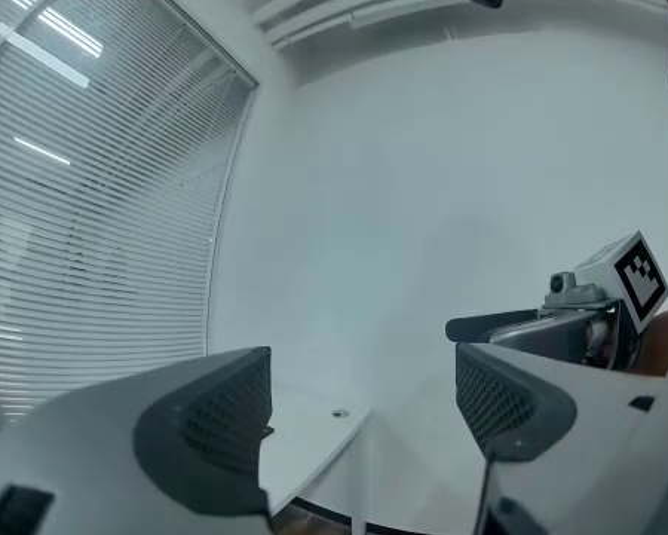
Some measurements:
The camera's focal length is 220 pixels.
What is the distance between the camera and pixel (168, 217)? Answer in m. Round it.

0.80

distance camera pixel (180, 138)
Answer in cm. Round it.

80

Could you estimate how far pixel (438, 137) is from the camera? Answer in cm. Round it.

83

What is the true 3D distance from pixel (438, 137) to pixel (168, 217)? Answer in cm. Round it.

120

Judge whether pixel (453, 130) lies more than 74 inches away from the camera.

Nope

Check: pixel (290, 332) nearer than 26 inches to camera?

Nope

